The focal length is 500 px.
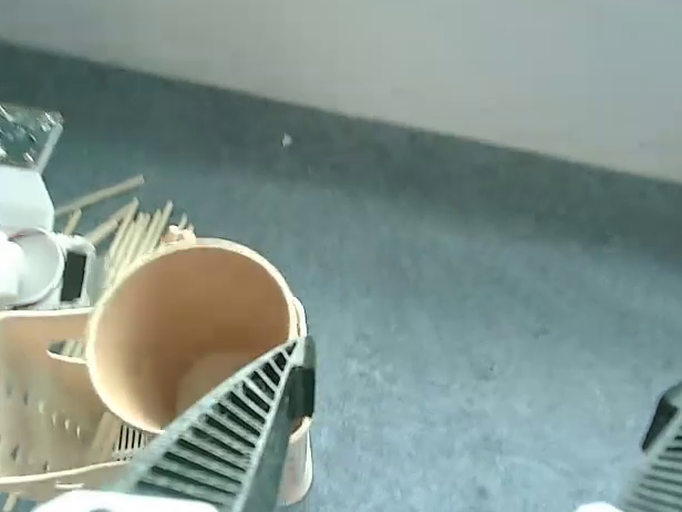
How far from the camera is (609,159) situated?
0.520 m

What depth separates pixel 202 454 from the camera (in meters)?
0.088

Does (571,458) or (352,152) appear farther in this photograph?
(352,152)

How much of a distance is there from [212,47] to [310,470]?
0.425m

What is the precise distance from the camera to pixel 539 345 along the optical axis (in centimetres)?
41.0

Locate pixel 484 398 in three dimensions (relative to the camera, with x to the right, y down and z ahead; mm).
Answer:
(108, 107, 385)

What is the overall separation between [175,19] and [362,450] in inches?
17.58

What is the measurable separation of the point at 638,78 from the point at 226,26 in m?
0.391

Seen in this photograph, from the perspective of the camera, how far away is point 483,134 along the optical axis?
1.752 feet

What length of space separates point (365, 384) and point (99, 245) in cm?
27.1

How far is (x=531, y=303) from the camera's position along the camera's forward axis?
43.2cm

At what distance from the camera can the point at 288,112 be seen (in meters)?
0.553

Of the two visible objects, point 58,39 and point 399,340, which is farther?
point 58,39

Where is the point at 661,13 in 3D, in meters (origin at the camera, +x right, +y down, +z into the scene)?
(0.257, -0.194, 0.402)

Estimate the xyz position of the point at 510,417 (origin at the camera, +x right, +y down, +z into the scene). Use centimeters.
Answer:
(12.6, 11.9, 37.8)

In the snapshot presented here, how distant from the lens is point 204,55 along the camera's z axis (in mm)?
539

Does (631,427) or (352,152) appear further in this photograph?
(352,152)

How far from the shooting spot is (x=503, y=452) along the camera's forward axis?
364 mm

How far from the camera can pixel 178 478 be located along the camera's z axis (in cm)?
8.3

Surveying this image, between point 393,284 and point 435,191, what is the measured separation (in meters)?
0.118

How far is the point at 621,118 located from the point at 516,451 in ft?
1.081
